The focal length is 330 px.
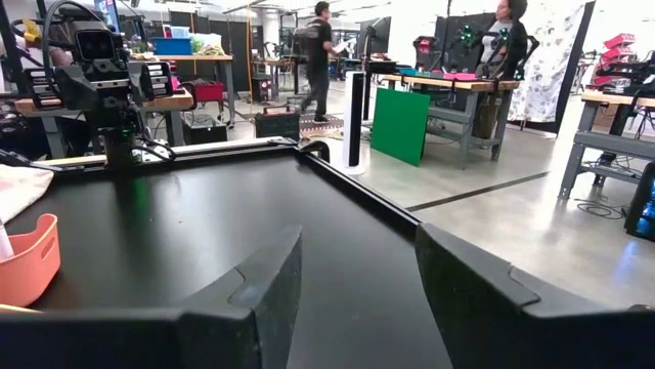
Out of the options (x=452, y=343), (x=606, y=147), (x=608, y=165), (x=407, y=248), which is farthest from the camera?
(x=608, y=165)

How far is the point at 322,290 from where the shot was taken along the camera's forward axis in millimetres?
377

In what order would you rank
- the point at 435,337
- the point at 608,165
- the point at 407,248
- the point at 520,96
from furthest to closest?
1. the point at 520,96
2. the point at 608,165
3. the point at 407,248
4. the point at 435,337

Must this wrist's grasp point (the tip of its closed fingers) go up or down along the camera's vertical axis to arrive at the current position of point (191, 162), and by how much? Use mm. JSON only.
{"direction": "up", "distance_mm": 75}

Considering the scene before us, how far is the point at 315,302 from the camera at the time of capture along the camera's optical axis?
357mm

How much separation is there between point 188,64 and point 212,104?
2.038ft

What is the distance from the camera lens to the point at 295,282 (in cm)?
8.8

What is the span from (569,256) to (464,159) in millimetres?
1799

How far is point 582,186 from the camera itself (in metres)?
3.167

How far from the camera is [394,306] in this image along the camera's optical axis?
0.354m

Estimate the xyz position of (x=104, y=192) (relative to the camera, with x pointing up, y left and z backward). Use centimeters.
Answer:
(-1.2, 42.3, -62.9)

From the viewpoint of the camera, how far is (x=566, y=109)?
4915 millimetres

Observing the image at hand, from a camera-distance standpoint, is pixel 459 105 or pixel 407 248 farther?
pixel 459 105

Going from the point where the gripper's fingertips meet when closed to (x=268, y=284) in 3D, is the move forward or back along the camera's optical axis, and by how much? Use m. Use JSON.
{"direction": "back", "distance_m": 0.044}

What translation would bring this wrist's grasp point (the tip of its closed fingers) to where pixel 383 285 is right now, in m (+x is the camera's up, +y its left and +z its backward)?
(-0.098, -0.056, -0.278)

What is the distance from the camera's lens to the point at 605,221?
97.88 inches

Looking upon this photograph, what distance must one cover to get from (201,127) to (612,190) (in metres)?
3.707

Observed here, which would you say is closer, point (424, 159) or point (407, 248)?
point (407, 248)

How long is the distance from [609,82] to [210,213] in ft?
10.888

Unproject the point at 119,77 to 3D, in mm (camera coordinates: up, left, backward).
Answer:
(168, 323, -512)

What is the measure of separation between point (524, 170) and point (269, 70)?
409.3cm

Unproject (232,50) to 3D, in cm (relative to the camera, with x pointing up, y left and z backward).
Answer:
(211.4, 147.1, -519.0)

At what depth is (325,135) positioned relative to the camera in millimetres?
4277

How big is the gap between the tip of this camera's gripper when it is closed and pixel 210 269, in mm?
348

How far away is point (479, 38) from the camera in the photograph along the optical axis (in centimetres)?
359.6

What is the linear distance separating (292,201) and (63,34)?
0.439m

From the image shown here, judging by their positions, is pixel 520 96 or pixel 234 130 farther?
pixel 520 96
